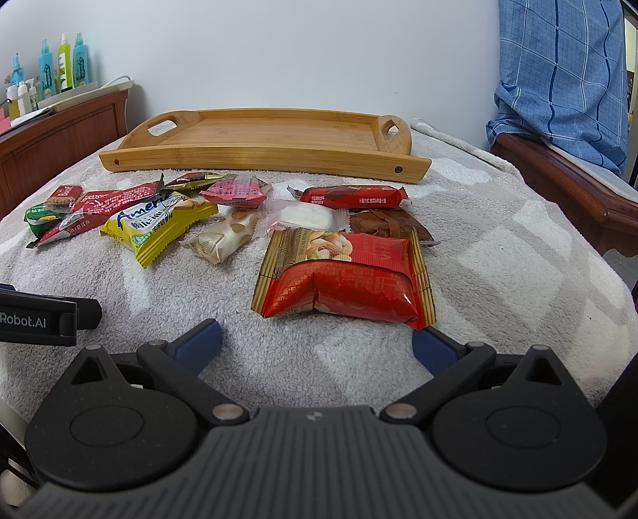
### If you measured straight from the surface at (339,371) to the surface at (255,89) with a ruler, what would you get?
a: 70.0 centimetres
b: 104.9 centimetres
a

### Along the viewing direction, how far away is the surface at (339,371)?
a: 6.9 centimetres
b: 13.5 centimetres
b

### Can you tell how far the surface at (246,22) is from the camera?
a: 198.8 centimetres
b: 103.1 centimetres
c: 383.1 centimetres
d: 53.5 centimetres
d

### Report the depth value at the surface at (363,125).
a: 97.6 centimetres
b: 45.7 centimetres
b

### Distance to the surface at (520,274) exceeds distance to the surface at (398,369) by how much?
a: 3.2 centimetres
b: 1.3 centimetres
c: 5.0 centimetres
d: 2.0 centimetres
c

